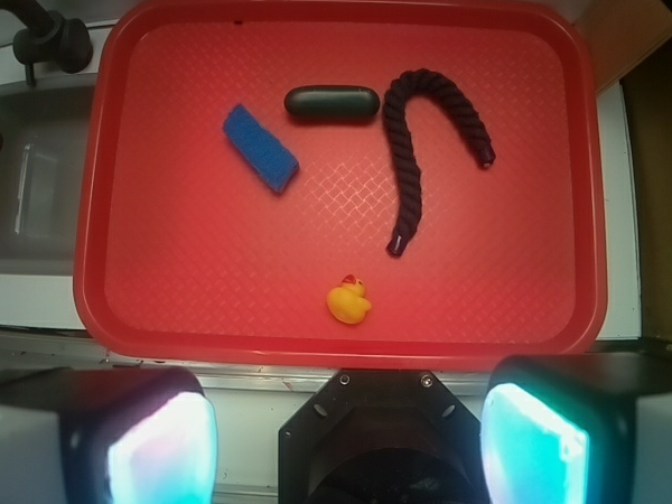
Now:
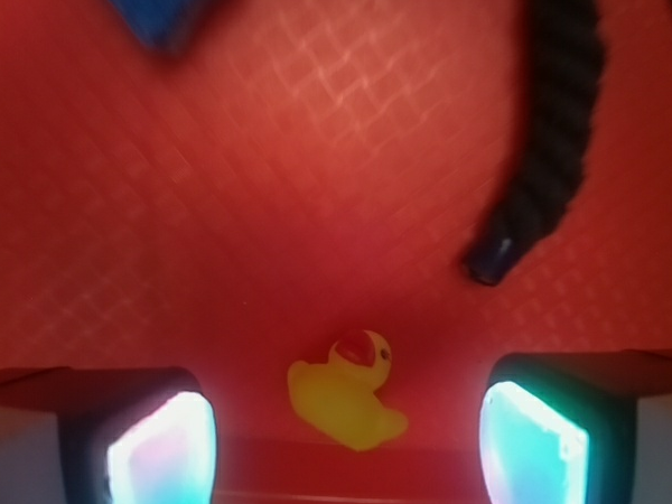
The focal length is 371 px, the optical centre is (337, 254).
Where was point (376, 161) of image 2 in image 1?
[350, 217]
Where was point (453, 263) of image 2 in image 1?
[385, 251]
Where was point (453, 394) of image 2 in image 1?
[398, 309]
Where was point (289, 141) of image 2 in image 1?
[319, 214]
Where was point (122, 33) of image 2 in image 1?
[263, 187]
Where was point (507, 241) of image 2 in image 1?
[399, 237]
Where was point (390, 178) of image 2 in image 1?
[355, 222]
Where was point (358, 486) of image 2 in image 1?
[360, 348]
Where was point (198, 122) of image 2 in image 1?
[289, 212]
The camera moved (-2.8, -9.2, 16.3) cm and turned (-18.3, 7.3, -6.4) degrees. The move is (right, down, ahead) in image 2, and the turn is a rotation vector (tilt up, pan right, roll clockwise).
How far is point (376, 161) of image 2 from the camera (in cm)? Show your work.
Match in image 1: (350, 217)
Lens distortion: small
Without the rotation = (350, 217) rotated by (18.3, -7.3, 6.4) degrees = (313, 88)
Disparity in y = 88 - 161 = -73 px
Pixels from centre = 88 - 254 = -166 px
Depth = (focal length * move down - pixels from centre * move ahead) / disparity = (371 * (-9.2) - (-166) * 16.3) / (-73) = (-3413.2 - (-2705.8)) / (-73) = -707.4 / (-73) = 9.7 cm
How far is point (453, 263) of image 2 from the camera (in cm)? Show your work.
Match in image 1: (385, 251)
Lens distortion: small
Without the rotation = (385, 251) rotated by (18.3, -7.3, 6.4) degrees = (345, 132)
Disparity in y = 132 - 263 = -131 px
Pixels from centre = 132 - 254 = -122 px
Depth = (focal length * move down - pixels from centre * move ahead) / disparity = (371 * (-9.2) - (-122) * 16.3) / (-131) = (-3413.2 - (-1988.6)) / (-131) = -1424.6 / (-131) = 10.9 cm
